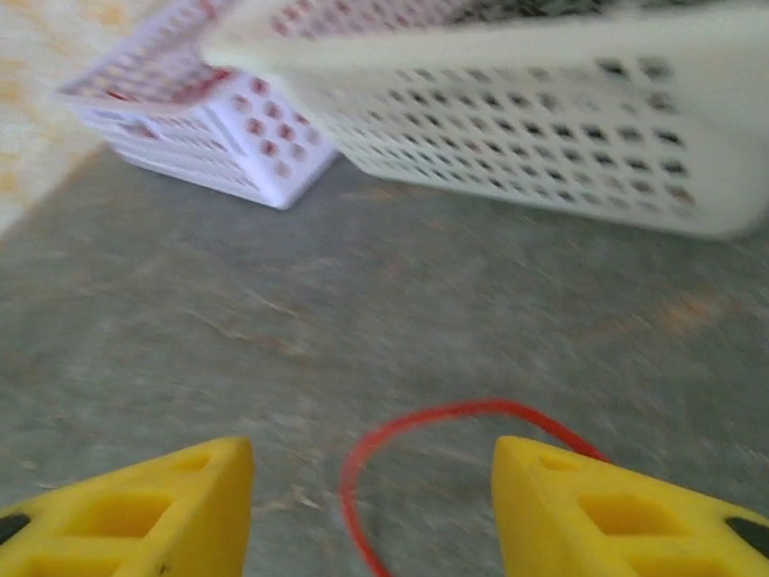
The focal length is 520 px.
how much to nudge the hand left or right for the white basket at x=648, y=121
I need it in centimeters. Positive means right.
+7.6

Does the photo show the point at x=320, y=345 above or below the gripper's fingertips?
above

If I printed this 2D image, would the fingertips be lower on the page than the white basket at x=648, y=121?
yes

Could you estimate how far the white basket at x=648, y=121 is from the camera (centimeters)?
14.1

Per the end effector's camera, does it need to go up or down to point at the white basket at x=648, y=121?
up

